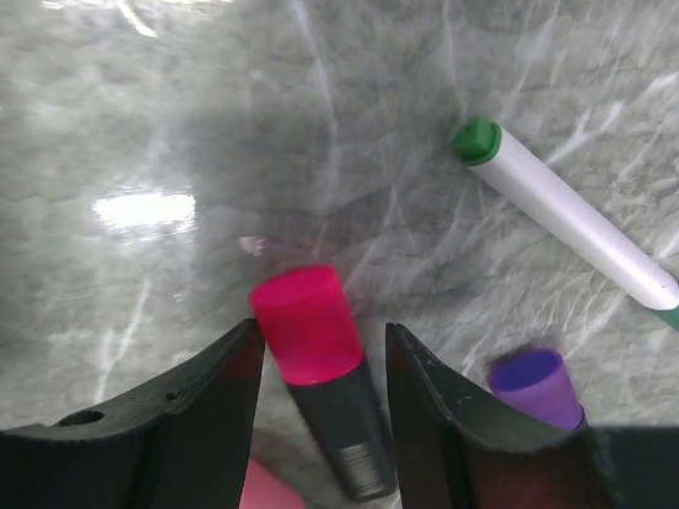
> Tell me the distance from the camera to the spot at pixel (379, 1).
Seen from the camera, the spot at pixel (379, 1) lies at a depth of 11.4 cm.
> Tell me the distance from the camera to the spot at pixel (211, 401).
Seen from the camera, the spot at pixel (211, 401) lies at a depth of 9.1 cm.
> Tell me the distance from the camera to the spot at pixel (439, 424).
Seen from the camera, the spot at pixel (439, 424) lies at a depth of 7.2 cm.
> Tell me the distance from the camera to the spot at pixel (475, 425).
Seen from the camera, the spot at pixel (475, 425) lies at a depth of 7.2 cm.
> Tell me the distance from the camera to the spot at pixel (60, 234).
Seen from the camera, the spot at pixel (60, 234) lies at a depth of 13.4 cm.
